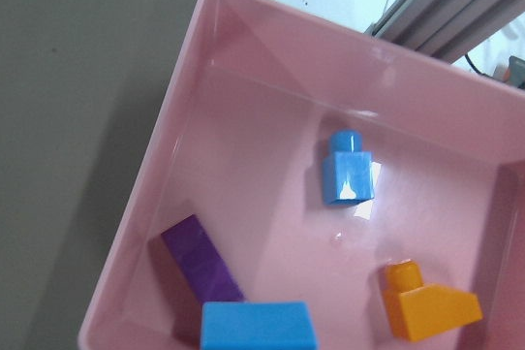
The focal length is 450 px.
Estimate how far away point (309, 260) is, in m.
0.378
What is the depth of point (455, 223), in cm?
39.5
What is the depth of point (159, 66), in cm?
38.7
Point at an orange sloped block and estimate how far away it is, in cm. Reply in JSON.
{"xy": [428, 309], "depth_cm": 34.9}
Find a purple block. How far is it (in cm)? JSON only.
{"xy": [203, 270], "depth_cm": 34.8}
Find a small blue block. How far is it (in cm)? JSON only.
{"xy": [347, 169], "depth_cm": 36.5}
